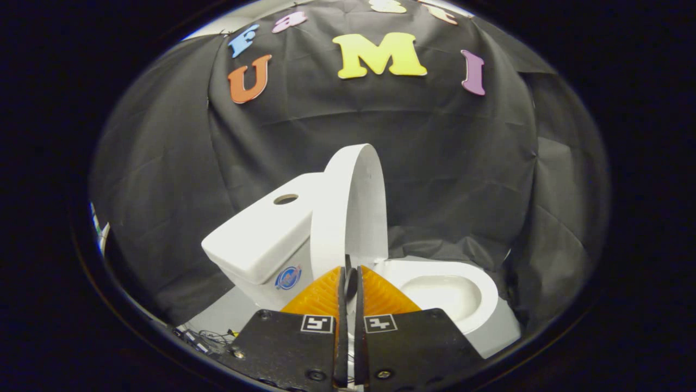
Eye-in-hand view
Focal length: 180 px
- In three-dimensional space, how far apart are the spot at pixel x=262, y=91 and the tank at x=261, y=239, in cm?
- 92.2 centimetres
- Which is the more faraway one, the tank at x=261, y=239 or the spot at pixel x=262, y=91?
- the spot at pixel x=262, y=91
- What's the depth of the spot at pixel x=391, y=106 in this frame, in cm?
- 66.3 centimetres
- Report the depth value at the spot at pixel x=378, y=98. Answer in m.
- 0.650 metres
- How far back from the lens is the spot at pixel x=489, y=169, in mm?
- 699 millimetres
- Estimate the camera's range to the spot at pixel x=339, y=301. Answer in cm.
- 9.0 centimetres
